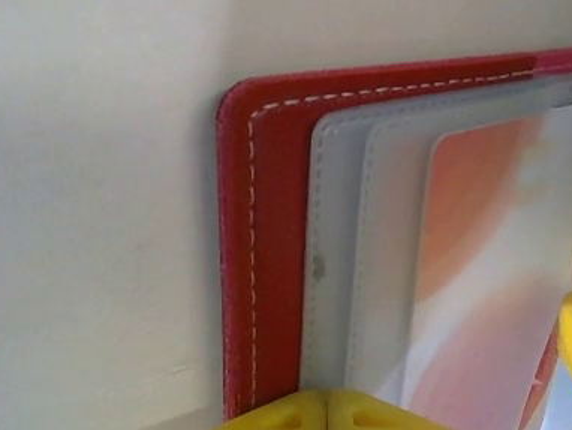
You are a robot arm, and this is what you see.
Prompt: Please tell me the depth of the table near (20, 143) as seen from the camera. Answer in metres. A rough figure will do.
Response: around 0.06 metres

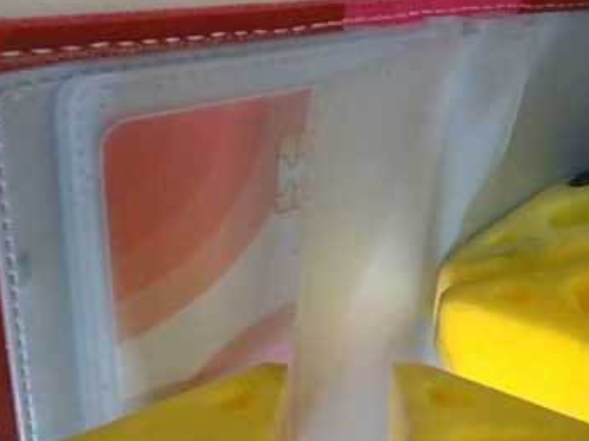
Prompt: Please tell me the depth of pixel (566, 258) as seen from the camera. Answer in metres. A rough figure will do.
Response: around 0.12 metres

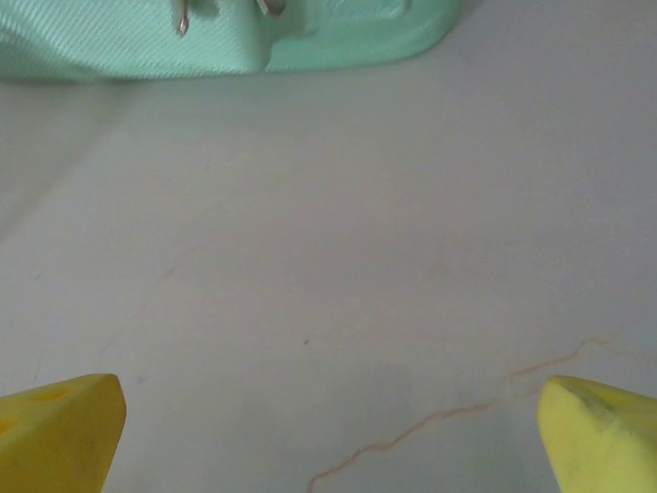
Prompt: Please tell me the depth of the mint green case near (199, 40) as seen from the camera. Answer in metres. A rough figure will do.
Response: around 0.15 metres

